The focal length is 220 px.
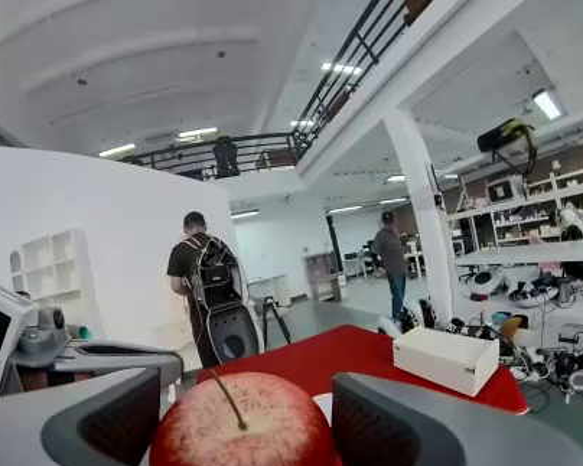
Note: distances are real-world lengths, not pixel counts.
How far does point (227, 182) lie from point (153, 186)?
6.098 feet

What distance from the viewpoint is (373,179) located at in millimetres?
5330

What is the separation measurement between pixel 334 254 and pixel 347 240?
1014 millimetres

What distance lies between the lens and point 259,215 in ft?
17.144

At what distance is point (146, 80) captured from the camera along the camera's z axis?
405.7 centimetres

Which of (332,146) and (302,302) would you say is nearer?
(332,146)

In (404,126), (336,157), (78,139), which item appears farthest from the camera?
(78,139)

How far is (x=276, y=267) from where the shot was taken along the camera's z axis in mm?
5115

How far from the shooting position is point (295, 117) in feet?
25.539

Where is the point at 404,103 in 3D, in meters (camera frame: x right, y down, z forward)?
(1.204, -1.362, 2.107)

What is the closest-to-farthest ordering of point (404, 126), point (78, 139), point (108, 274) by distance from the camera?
point (108, 274) → point (404, 126) → point (78, 139)

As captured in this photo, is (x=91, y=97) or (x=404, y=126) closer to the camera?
(x=404, y=126)

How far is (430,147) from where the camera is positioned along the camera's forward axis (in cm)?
384.9

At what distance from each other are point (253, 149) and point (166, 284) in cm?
371.6

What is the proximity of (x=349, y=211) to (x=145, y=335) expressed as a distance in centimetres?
603.1

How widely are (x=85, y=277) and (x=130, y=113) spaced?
5.465m

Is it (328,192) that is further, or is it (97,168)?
(328,192)

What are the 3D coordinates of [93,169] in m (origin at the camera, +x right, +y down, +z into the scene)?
(-2.235, -0.847, 1.891)

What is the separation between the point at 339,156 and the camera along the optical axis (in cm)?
326.2

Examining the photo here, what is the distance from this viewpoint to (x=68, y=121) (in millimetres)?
3765

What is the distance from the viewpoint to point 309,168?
4.124 m

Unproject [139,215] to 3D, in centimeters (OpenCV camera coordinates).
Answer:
(-163.5, -24.1, 202.7)

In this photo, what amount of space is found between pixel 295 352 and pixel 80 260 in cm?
230.4
